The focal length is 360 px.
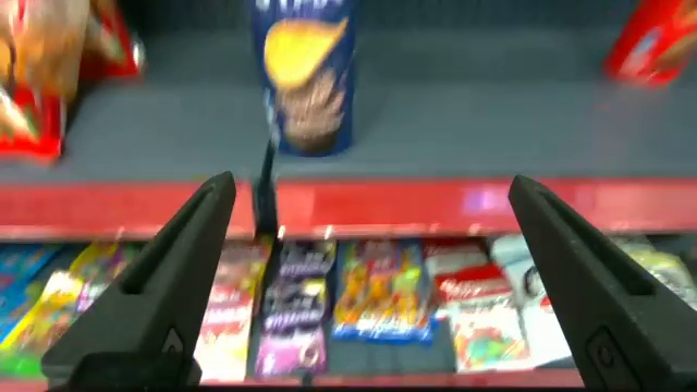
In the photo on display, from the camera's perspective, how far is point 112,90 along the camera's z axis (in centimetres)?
34.4

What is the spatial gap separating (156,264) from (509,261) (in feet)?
2.130

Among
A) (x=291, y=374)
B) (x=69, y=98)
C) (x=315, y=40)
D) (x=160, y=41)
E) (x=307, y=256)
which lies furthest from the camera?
(x=307, y=256)

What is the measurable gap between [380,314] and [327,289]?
0.105 metres

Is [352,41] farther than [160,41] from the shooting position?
No

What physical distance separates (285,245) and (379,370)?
28.4cm

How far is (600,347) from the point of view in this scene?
0.268 feet

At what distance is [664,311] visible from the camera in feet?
0.242

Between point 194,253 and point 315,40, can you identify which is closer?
point 194,253

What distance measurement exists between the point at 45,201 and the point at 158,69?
0.602 feet

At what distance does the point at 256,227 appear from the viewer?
272mm

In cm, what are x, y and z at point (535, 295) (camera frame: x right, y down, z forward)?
(31.3, 15.6, 59.9)

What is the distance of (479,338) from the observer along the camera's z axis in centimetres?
57.1

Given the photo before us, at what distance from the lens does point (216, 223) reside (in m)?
0.109

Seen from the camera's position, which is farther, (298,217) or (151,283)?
(298,217)

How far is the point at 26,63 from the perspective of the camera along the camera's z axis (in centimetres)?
27.9

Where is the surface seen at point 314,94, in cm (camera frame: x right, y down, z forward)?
(-2.2, -7.0, 23.1)

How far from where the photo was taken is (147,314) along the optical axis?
0.238ft

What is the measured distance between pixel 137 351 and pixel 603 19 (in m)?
0.609

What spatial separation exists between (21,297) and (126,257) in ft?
0.560

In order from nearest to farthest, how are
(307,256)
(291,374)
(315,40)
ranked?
1. (315,40)
2. (291,374)
3. (307,256)

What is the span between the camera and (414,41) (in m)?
0.443

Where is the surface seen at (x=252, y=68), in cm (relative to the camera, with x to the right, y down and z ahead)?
(-10.4, -14.5, 38.2)
